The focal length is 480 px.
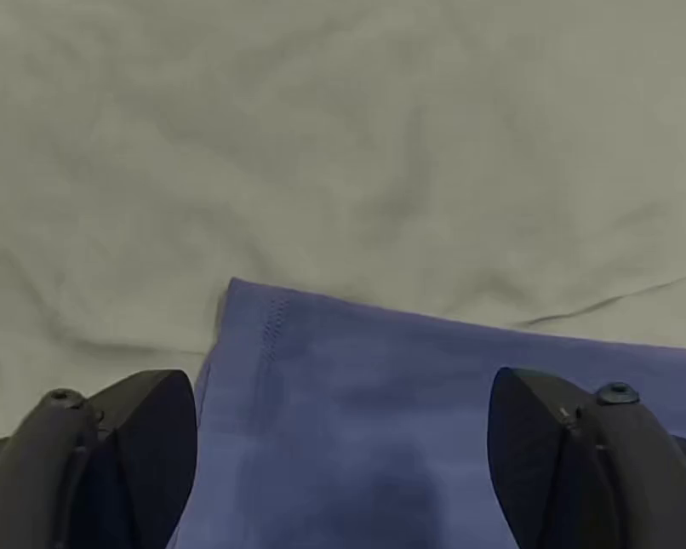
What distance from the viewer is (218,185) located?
0.621ft

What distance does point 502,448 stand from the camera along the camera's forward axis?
10.4cm

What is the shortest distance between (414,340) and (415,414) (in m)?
0.02

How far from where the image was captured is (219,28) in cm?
24.2

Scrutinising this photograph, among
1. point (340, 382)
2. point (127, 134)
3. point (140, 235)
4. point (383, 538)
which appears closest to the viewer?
point (383, 538)

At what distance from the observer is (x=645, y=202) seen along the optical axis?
0.20 metres

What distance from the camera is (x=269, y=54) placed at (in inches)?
9.18

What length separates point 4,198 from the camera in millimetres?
176

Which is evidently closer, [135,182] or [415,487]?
[415,487]

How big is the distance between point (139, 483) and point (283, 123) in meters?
0.17

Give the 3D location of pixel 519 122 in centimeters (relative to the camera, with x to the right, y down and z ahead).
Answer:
(8.9, -7.3, 22.1)

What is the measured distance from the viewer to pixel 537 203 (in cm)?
19.7

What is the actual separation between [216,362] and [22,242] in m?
0.10

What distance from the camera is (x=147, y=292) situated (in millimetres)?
164

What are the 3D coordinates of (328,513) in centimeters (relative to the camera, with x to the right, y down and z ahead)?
(-0.4, 7.1, 13.4)

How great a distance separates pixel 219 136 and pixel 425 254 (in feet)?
0.34

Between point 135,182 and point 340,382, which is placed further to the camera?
point 135,182

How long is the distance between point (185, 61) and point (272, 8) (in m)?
0.07

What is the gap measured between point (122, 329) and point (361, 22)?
0.690 feet

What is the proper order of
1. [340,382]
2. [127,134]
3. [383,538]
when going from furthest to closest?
[127,134]
[340,382]
[383,538]

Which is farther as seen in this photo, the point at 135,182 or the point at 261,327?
the point at 135,182

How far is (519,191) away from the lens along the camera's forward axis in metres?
0.20

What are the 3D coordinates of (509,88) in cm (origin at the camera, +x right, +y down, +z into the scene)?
(9.0, -9.6, 23.3)
